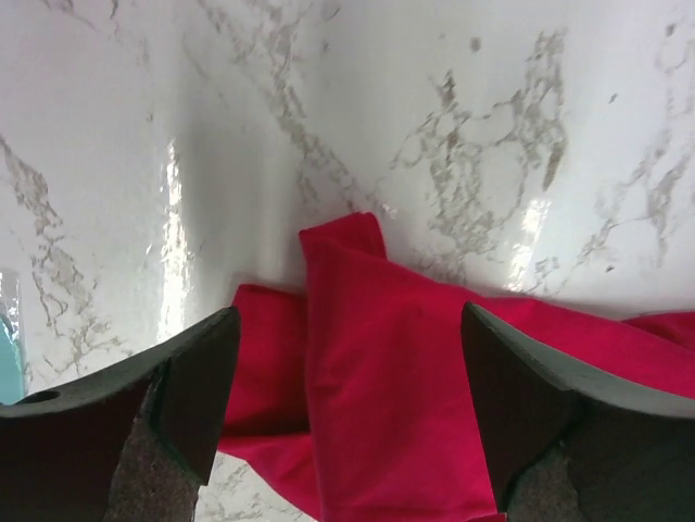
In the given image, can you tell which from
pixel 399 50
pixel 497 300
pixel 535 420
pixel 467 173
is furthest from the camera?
pixel 497 300

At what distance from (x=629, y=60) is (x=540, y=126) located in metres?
0.04

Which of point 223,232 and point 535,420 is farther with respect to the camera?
point 223,232

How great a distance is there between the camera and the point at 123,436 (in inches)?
2.88

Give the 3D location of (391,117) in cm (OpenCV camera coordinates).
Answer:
(1.4, -5.5, 16.2)

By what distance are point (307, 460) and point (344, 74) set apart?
0.17 m

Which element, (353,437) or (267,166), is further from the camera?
(353,437)

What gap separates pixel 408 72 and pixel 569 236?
0.11m

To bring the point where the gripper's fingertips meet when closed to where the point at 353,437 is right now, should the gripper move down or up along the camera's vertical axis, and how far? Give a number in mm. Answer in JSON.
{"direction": "down", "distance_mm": 57}

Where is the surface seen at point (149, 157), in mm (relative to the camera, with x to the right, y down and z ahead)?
(-73, -37, 150)

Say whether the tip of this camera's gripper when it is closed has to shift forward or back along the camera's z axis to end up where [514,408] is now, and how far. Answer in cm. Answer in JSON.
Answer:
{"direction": "back", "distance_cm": 5.0}

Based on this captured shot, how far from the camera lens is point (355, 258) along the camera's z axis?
0.17 metres

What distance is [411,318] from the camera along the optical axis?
0.593ft

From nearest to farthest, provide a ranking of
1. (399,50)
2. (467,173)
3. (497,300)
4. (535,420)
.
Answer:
(535,420) → (399,50) → (467,173) → (497,300)

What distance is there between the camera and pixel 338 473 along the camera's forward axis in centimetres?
18.5

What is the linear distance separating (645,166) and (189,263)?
0.20 metres

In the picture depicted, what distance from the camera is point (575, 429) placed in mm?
72

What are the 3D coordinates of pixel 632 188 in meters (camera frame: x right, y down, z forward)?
(0.128, -0.034, 0.193)

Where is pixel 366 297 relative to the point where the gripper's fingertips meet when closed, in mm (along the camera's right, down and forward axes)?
(7, -5, 21)

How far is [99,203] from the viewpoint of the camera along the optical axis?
152 mm

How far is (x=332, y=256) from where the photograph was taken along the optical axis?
0.17 metres

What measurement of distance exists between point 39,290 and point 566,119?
0.719 ft

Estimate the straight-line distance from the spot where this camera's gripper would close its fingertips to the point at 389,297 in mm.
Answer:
29

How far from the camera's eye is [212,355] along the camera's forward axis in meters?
0.12

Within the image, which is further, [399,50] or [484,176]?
[484,176]

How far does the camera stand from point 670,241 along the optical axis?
8.19 inches

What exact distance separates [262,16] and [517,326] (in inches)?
6.59
